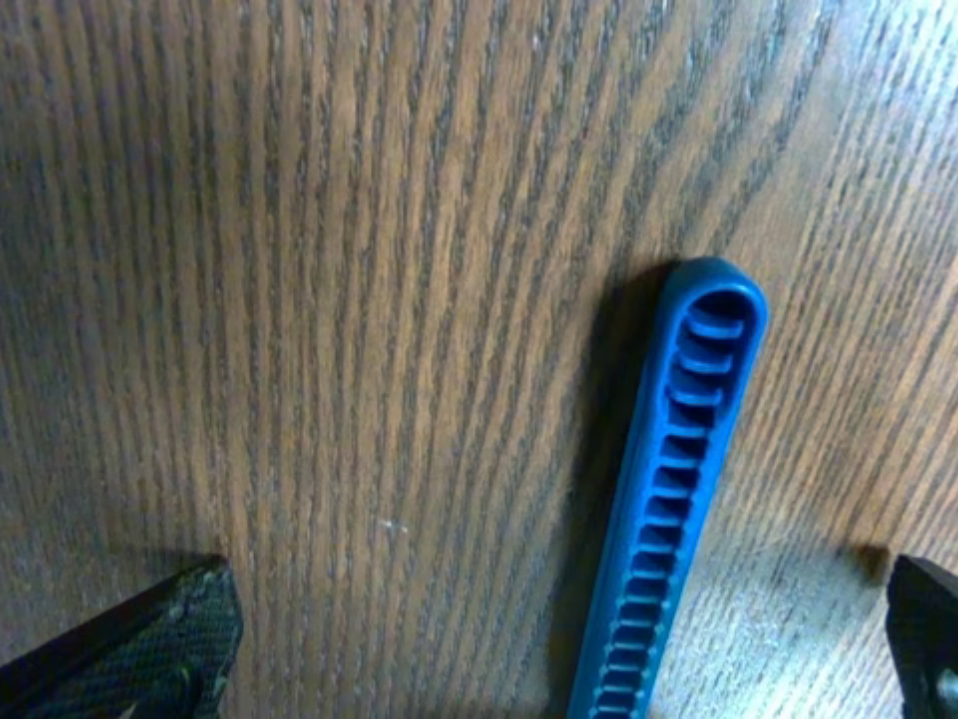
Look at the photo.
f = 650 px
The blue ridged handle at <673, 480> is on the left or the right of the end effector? Right.
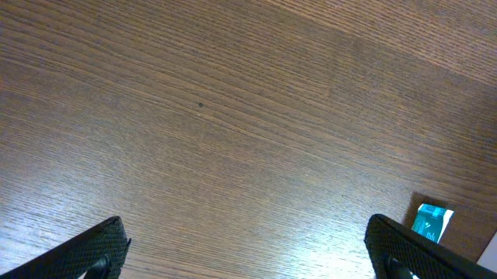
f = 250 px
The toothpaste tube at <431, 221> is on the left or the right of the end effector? Right.
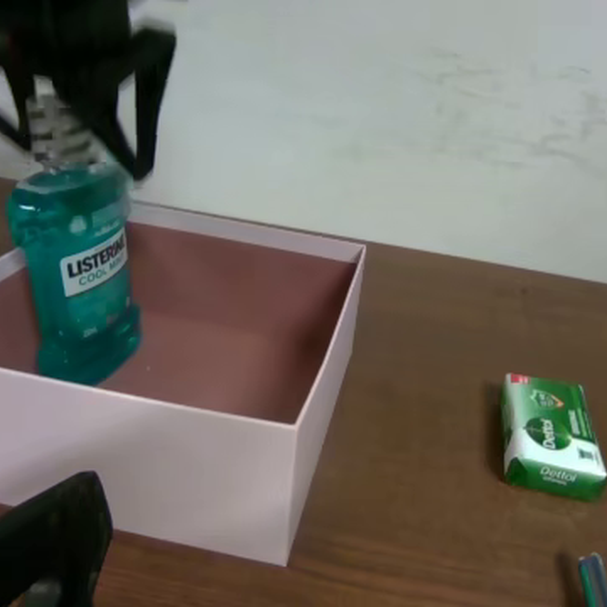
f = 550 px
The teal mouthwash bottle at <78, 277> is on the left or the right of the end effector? Left.
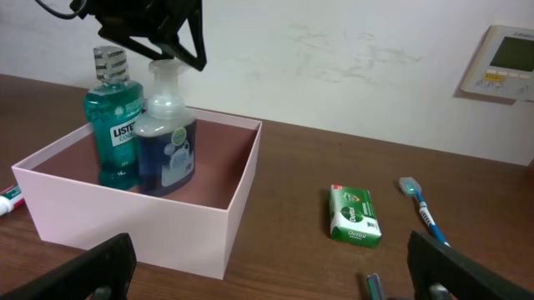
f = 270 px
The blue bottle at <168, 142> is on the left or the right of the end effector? Left.
